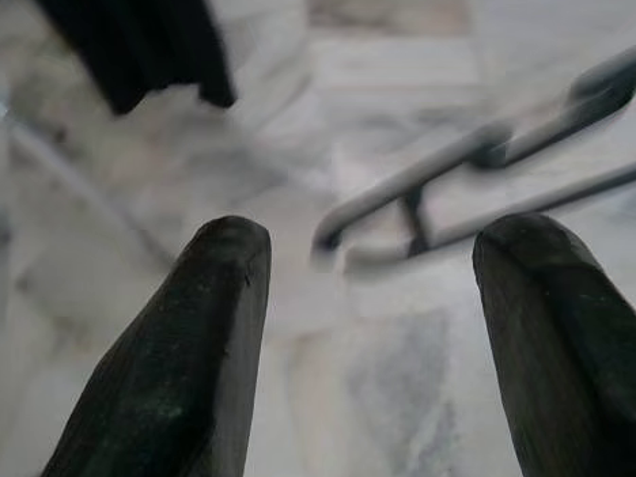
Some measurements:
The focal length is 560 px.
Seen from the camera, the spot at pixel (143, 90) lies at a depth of 87.8 cm.
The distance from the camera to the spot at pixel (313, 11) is 110.0 cm.
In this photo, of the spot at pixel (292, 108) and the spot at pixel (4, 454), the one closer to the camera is the spot at pixel (4, 454).
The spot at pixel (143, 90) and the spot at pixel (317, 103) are 30.5 cm apart.
